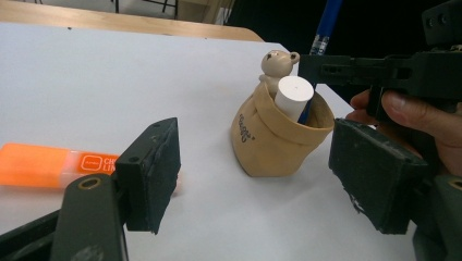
Suppose the orange highlighter at [49, 165] moved straight down the image without any sideways drift. Would it end up in the left half of the frame?
[A] no [B] yes
B
Scrolling through this picture from its lower end, which of the orange highlighter at [49, 165] or the white cylinder at [294, 94] do you come across first?
[A] the orange highlighter [B] the white cylinder
A
Does a rightward nudge carry the orange highlighter at [49, 165] toward the centre or away from the centre of the image?
[A] toward the centre [B] away from the centre
A
